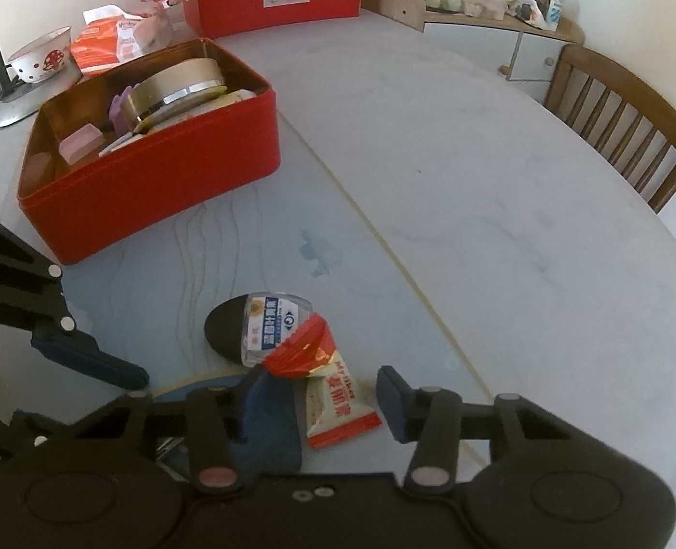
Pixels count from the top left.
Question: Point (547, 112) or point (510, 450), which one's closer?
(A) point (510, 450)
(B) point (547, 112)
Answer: A

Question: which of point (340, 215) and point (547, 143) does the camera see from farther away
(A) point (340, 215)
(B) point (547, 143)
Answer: B

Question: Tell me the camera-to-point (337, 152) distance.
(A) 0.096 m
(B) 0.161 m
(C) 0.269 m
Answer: C

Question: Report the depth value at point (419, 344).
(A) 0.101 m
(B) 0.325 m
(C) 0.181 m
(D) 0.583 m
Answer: C

